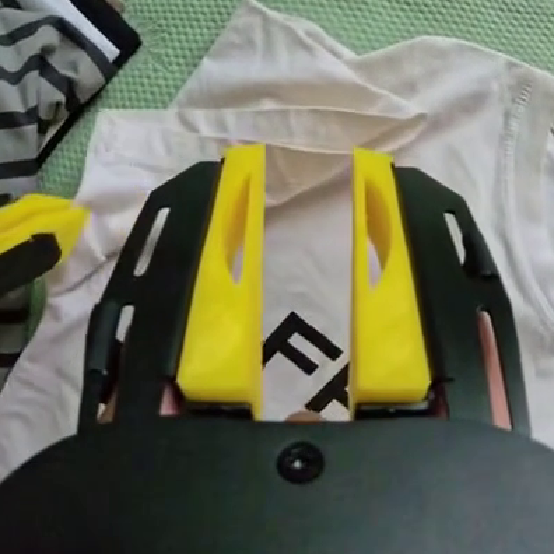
Question: From where this photo was taken, how far away is pixel 430,58?
Answer: It's 18.9 cm away.

Question: Checking: how far is pixel 330,382 from my camera right now?
Answer: 20.8 cm.

Question: Which has the larger depth value, pixel 157,375 or pixel 304,357?
Answer: Pixel 304,357.

Question: how far between pixel 67,374 and pixel 77,308
Answer: ~4.7 cm

Question: Let me know the depth of pixel 311,128.
Answer: Estimated at 20.2 cm.

Question: Determine whether pixel 77,308 is positioned at a distance of less than 42 cm from the camera. Return a boolean.
Answer: true

Question: Give the depth of pixel 67,374 relative to the camera.
Answer: Somewhere near 24.0 cm.

